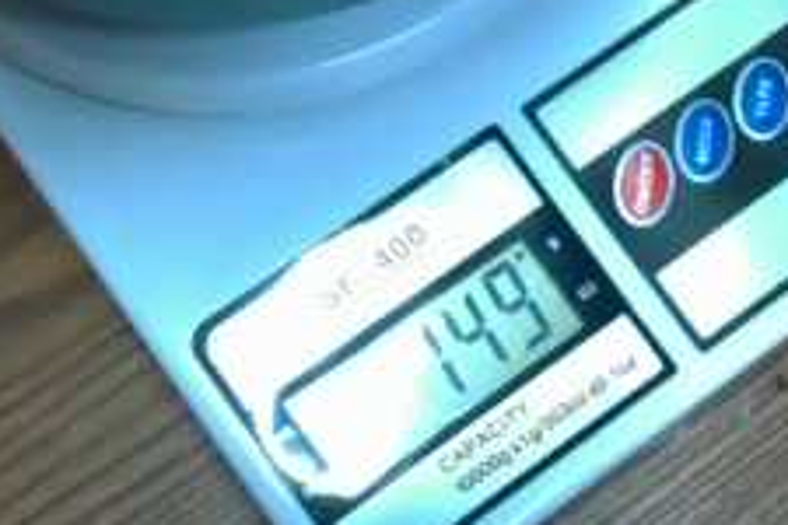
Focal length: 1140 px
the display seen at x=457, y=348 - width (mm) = 21
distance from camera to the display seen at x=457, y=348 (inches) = 8.0
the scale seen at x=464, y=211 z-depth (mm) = 206
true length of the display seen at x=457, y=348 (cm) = 5.3
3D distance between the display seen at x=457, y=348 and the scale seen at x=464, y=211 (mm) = 25
